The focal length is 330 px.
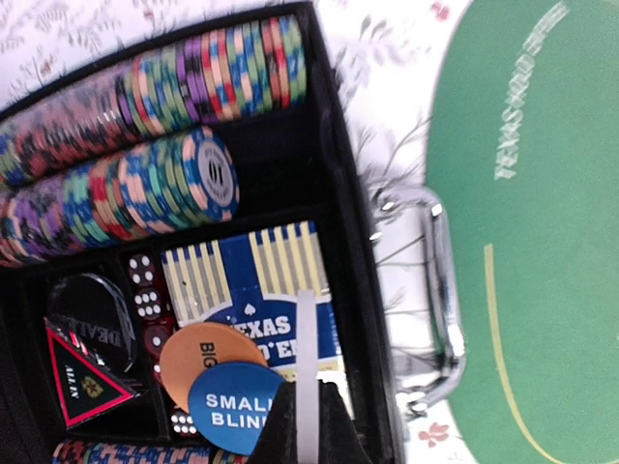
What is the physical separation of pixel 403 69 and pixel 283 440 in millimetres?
173

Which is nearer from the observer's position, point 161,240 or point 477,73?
point 161,240

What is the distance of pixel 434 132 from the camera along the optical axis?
15.5 centimetres

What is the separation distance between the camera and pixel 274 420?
7.0 centimetres

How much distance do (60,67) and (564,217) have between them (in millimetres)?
335

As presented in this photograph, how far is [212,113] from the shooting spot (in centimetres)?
12.7

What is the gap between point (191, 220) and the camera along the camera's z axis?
12.4cm

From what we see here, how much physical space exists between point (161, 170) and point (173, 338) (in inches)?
2.69

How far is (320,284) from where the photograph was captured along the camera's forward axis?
4.99 inches

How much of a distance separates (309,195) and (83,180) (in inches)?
3.95

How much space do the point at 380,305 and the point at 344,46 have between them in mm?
133

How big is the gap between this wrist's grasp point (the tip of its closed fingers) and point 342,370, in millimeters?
39

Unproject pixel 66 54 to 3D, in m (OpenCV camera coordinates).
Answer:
(-0.164, -0.118, 0.162)

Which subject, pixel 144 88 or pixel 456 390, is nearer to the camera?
pixel 144 88

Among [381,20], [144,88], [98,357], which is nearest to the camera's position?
[144,88]

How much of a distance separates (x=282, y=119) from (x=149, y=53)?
69mm

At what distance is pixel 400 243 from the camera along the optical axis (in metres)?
0.15

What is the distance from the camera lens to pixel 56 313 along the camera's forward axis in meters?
0.14

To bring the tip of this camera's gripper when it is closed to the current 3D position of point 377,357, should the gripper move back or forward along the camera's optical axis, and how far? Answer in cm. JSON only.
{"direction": "forward", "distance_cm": 2.3}

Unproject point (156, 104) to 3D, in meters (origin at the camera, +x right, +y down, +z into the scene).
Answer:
(-0.061, -0.050, 0.118)

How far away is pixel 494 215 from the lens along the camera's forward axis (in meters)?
0.15

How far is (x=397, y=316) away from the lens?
15.5 centimetres

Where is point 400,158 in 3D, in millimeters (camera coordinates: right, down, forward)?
(46, -35, 156)

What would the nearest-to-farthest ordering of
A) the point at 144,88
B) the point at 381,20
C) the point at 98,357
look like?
the point at 144,88, the point at 98,357, the point at 381,20

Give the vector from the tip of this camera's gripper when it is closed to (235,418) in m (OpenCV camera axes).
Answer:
(-0.031, 0.028, 0.028)

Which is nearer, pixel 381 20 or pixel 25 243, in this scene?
pixel 25 243

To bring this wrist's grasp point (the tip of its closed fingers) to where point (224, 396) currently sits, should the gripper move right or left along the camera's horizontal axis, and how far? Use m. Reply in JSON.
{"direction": "left", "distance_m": 0.034}
